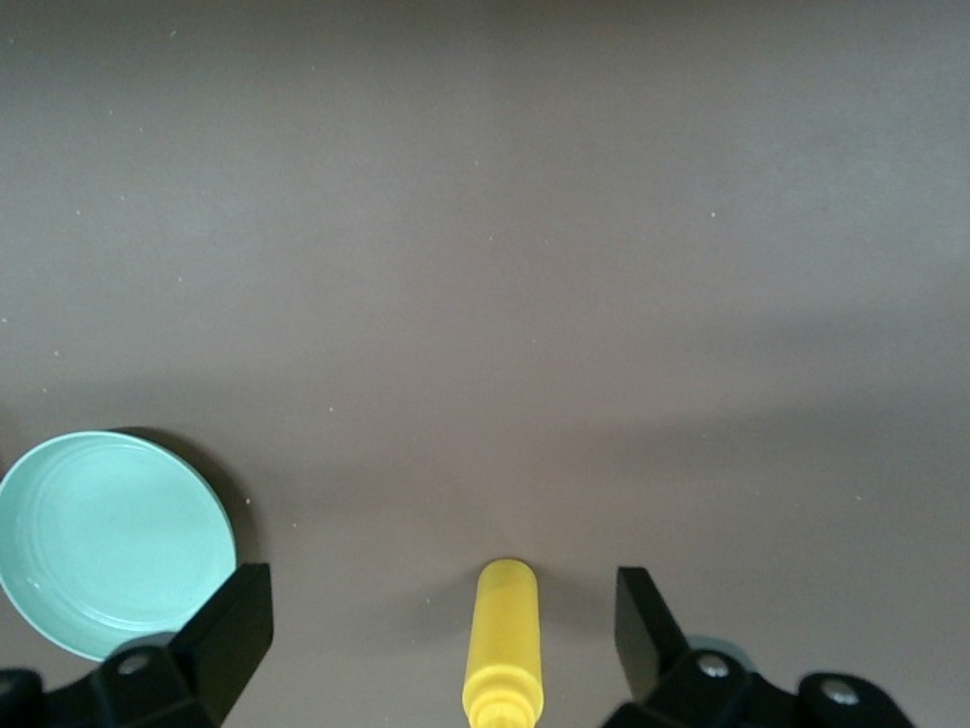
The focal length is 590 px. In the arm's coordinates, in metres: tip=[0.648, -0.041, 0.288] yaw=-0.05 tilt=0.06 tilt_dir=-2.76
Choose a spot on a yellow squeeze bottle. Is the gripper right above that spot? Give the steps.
Yellow squeeze bottle: at (503, 675)
Spot straight below the gripper: (491, 391)
Error right in the picture ≈ 0.011 m
Error up in the picture ≈ -0.145 m
Picture right, in the arm's axes = (cos(yaw), sin(yaw)) = (cos(-0.05), sin(-0.05)) = (0.999, -0.050)
Picture up, in the arm's axes = (-sin(yaw), cos(yaw)) = (0.050, 0.999)
Move = error right × picture right + error up × picture up = 0.011 × (0.999, -0.050) + (-0.145) × (0.050, 0.999) = (0.004, -0.145) m
Target = tip + move = (0.648, -0.041) + (0.004, -0.145) = (0.652, -0.186) m
Length of the move = √(0.004² + (-0.145)²) = 0.145 m
Lined up (within 0.02 m)? 0.145 ≥ 0.02, so no
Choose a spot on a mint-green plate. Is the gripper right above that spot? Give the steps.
Mint-green plate: at (115, 534)
Spot straight below the gripper: (491, 391)
Error right in the picture ≈ -0.313 m
Error up in the picture ≈ -0.121 m
Picture right, in the arm's axes = (cos(yaw), sin(yaw)) = (cos(-0.05), sin(-0.05)) = (0.999, -0.050)
Picture up, in the arm's axes = (-sin(yaw), cos(yaw)) = (0.050, 0.999)
Move = error right × picture right + error up × picture up = -0.313 × (0.999, -0.050) + (-0.121) × (0.050, 0.999) = (-0.319, -0.105) m
Target = tip + move = (0.648, -0.041) + (-0.319, -0.105) = (0.329, -0.146) m
Length of the move = √((-0.319)² + (-0.105)²) = 0.336 m
Lined up (within 0.02 m)? 0.336 ≥ 0.02, so no
